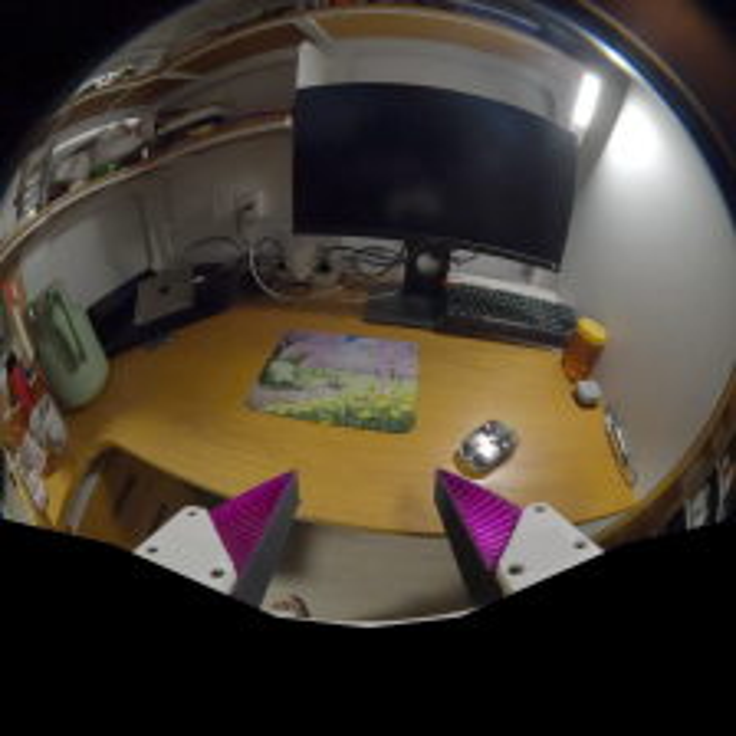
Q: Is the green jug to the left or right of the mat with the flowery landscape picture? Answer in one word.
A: Left
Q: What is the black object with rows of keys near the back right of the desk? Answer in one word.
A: Keyboard
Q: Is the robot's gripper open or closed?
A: It is open
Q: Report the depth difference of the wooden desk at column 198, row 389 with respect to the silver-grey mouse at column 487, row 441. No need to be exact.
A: About 3 in.
